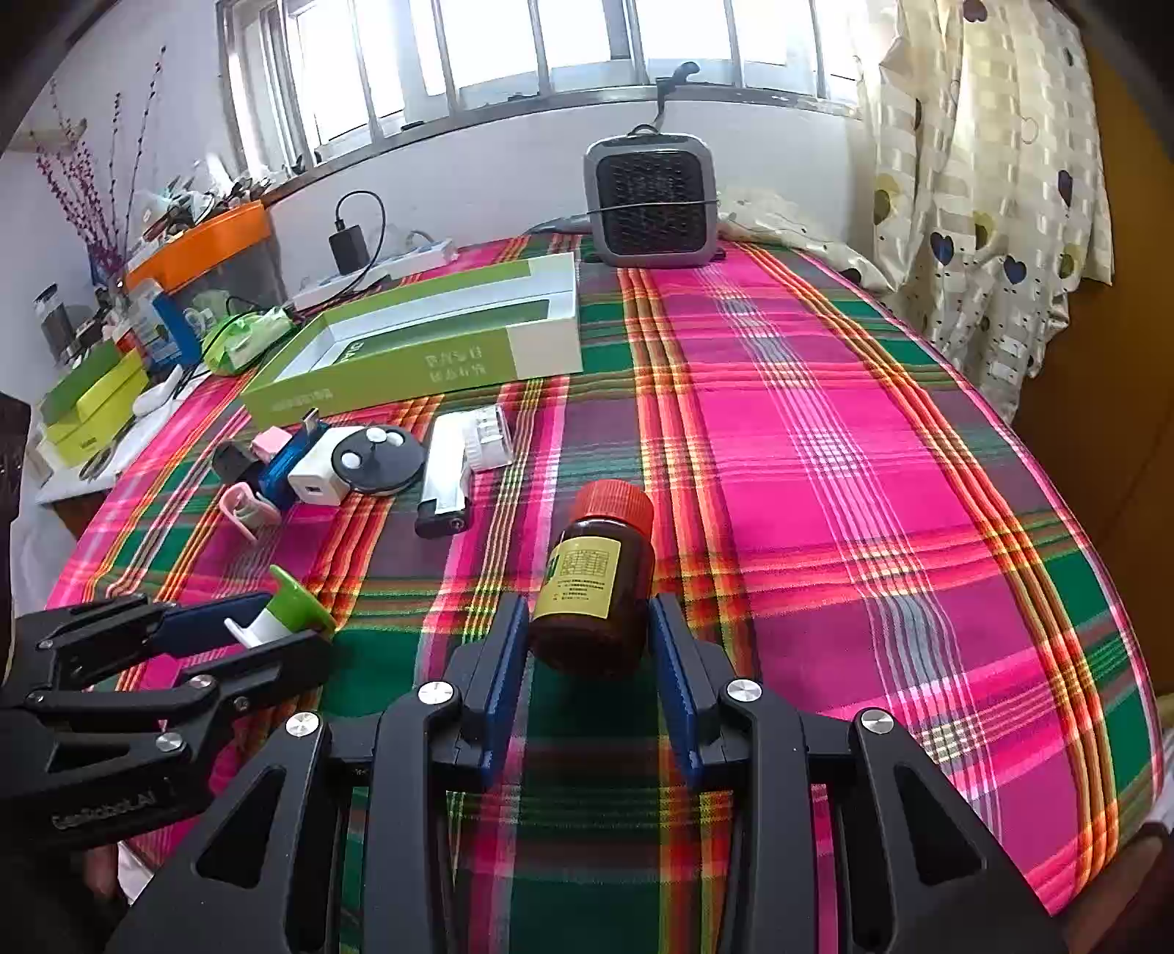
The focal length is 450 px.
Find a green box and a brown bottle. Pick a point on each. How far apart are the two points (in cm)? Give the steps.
Green box: at (495, 339), depth ≈ 23.5 cm
Brown bottle: at (588, 624), depth ≈ 10.6 cm
Gap in the image plane ≈ 12.6 cm
Depth gap = 23.5 - 10.6 = 12.9 cm
Total distance = √(gap in the image plane² + depth gap²) = √(12.6² + 12.9²) = 18.0 cm
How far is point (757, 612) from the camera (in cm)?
13.2
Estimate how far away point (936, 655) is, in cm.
10.5
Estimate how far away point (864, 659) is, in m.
0.112
